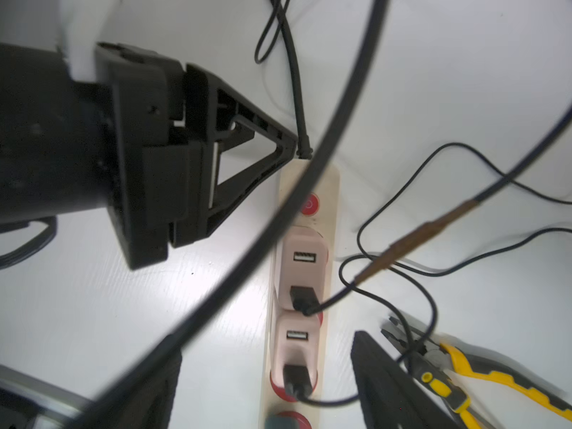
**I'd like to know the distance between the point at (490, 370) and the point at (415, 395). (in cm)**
22.7

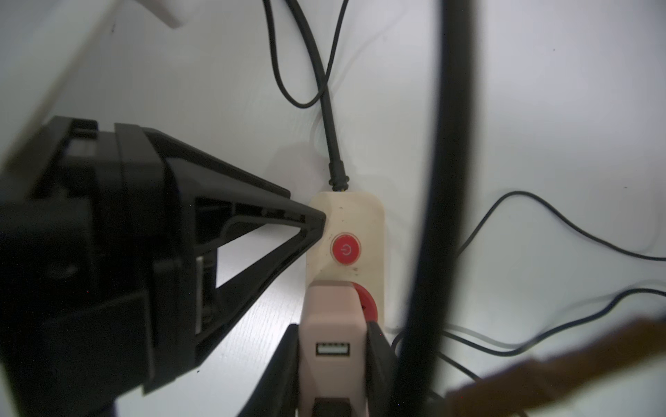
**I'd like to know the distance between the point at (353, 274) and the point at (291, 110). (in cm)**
10.5

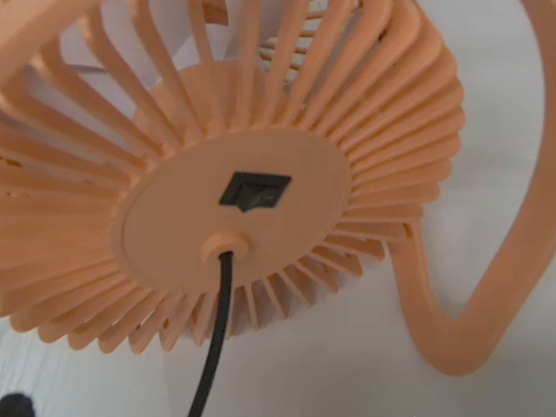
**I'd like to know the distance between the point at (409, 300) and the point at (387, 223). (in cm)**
3.1

